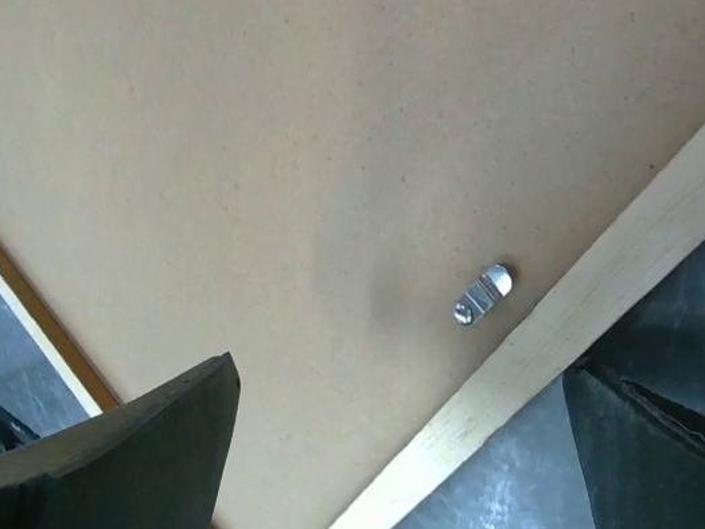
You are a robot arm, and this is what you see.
How far away is the brown backing board located at (x=260, y=152) from the hand's fingertips? (Unit: inches) Round it. about 4 inches
How far should you strafe to line up with the small metal clip located at (x=490, y=287)? (Unit: inches) Round it. right: 1 inch
Would the gripper still be short of the small metal clip located at (x=490, y=287) after advancing 0.32 inches in the direction it points? Reply YES or NO. YES
